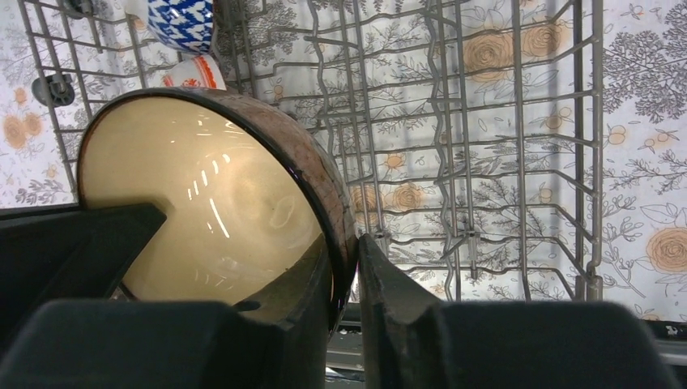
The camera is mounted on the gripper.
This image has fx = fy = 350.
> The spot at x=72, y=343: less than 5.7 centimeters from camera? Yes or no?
yes
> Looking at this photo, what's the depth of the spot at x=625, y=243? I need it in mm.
291 millimeters
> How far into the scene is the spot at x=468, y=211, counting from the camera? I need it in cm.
31.5 centimeters
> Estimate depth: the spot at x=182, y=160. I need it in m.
0.174 meters
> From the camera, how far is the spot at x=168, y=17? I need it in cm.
27.5 centimeters
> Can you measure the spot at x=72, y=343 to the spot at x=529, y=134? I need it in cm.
32.5 centimeters
